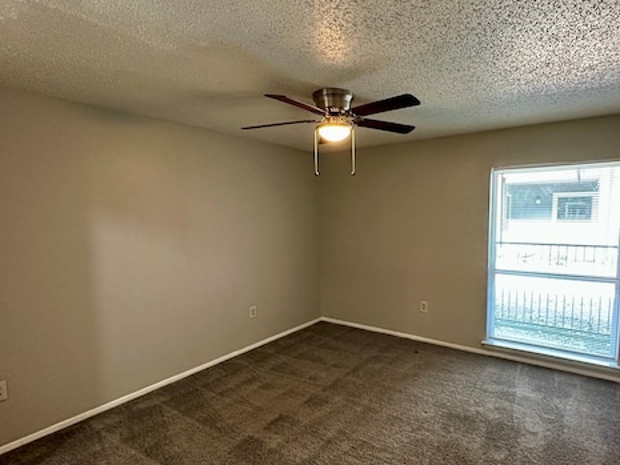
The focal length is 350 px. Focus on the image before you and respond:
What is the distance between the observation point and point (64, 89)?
250cm

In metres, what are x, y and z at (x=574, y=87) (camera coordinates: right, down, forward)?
(1.70, -0.93, 2.12)

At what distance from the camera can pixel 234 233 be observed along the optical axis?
150 inches

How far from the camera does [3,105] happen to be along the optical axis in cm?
246

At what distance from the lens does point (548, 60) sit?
1.76 meters

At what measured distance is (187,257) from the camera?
3427 millimetres

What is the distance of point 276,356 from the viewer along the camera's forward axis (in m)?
3.70

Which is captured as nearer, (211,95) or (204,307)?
(211,95)

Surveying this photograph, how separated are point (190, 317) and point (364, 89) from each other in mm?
2532

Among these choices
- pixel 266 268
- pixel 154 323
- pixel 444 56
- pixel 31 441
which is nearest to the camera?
pixel 444 56

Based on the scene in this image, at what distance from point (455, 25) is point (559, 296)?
291 cm

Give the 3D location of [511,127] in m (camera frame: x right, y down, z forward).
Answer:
(1.92, -1.00, 3.18)

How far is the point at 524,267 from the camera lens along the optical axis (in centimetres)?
332

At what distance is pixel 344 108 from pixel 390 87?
1.02ft

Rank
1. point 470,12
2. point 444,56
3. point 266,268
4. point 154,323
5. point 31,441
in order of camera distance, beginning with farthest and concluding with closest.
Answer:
point 266,268 → point 154,323 → point 31,441 → point 444,56 → point 470,12

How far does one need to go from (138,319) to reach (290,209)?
6.64 feet

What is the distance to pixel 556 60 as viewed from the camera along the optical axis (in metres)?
1.75

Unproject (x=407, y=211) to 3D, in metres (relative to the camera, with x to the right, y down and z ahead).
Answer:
(1.15, -0.24, 4.00)

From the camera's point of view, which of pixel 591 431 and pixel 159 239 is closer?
pixel 591 431

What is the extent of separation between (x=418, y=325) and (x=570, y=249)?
1766 millimetres

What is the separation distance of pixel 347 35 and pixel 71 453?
2898 millimetres

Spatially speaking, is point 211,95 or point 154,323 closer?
point 211,95

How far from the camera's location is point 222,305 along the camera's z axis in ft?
12.2
